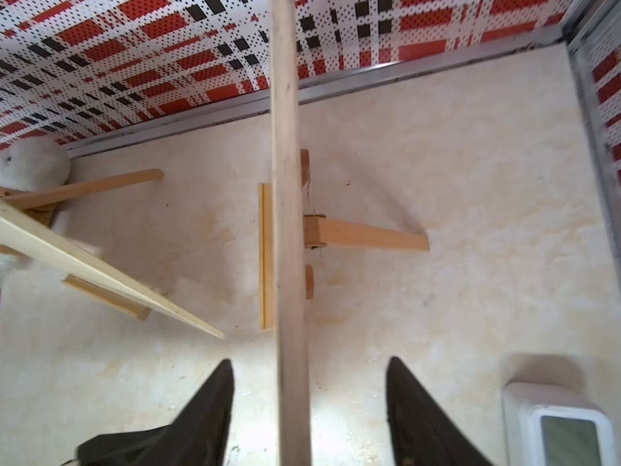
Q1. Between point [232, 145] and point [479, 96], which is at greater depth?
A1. Between point [232, 145] and point [479, 96], the more distant from the lens is point [232, 145].

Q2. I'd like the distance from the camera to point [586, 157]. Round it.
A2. The camera depth at point [586, 157] is 13 inches.

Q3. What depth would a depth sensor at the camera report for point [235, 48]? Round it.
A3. The distance from the camera to point [235, 48] is 16 inches.

